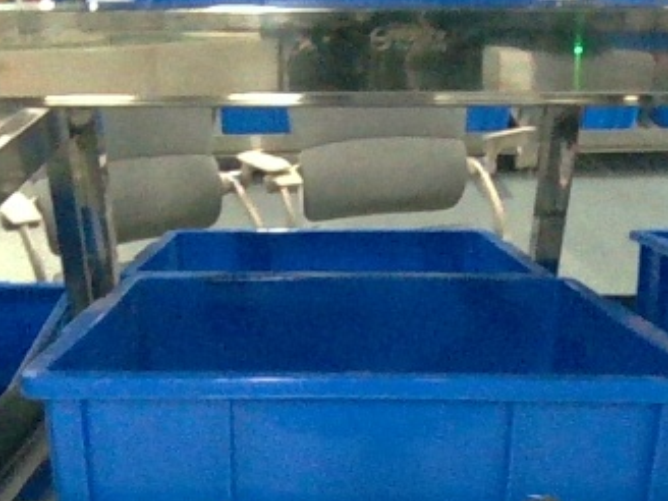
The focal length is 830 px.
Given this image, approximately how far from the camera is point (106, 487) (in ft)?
1.818

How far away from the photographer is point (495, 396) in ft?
1.729

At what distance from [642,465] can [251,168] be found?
1.295 metres

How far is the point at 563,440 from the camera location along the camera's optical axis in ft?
1.793

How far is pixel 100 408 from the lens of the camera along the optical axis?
541mm

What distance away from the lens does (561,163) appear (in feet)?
3.643

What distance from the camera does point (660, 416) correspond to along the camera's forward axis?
54.4 centimetres

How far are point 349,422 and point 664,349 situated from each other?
0.244 meters

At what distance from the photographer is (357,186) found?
1.813 metres

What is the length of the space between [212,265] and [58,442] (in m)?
0.628

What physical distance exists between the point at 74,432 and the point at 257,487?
130mm

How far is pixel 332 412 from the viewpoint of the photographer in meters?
0.540

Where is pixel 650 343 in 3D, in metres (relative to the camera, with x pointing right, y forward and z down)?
(0.241, 0.627, 0.071)

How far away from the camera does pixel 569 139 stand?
109.9 centimetres

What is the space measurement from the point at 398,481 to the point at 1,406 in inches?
18.53

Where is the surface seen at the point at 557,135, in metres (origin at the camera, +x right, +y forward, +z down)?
(0.288, 1.095, -0.146)

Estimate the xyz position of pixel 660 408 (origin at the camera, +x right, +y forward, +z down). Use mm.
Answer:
(217, 543, 105)
